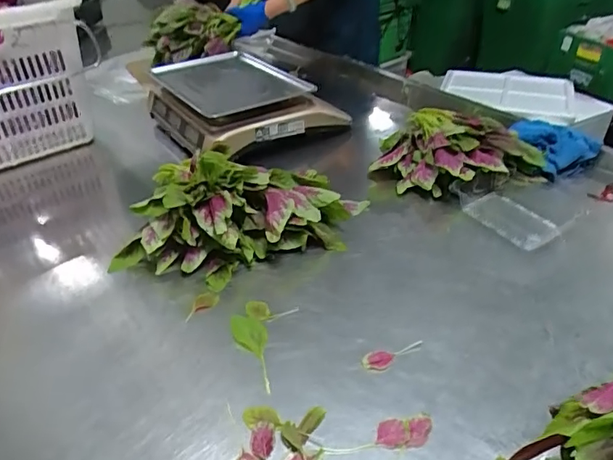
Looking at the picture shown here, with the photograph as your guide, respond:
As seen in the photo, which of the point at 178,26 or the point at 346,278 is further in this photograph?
the point at 178,26

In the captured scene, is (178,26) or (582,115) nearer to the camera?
(178,26)

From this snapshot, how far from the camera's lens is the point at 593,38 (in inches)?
93.52

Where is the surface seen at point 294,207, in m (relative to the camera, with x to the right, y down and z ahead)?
(-0.017, -0.033, 0.702)

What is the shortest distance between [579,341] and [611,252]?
224mm

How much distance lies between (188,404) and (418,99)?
98.1 cm

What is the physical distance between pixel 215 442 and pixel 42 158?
75.4 cm

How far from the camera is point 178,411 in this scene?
1.690 feet

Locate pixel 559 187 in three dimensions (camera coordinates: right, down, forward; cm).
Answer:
(46.1, -7.7, 87.4)

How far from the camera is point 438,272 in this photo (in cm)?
69.8

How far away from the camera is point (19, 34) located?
78.9 cm

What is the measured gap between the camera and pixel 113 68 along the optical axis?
1370 millimetres

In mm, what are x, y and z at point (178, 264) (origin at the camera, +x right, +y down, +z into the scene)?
(-190, 51, 710)

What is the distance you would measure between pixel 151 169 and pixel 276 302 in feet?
1.65

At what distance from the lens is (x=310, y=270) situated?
0.71 meters

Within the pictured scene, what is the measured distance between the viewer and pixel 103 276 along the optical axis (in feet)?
2.29

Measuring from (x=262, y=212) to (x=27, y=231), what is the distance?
0.46 m

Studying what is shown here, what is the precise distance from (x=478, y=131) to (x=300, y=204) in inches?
15.33

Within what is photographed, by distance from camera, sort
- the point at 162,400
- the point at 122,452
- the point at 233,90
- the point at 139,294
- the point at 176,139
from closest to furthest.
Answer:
the point at 122,452
the point at 162,400
the point at 139,294
the point at 176,139
the point at 233,90

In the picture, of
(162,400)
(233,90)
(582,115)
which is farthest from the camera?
(582,115)

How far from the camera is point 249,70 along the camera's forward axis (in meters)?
1.08

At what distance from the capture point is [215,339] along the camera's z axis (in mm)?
596

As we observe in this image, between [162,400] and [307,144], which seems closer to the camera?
[162,400]
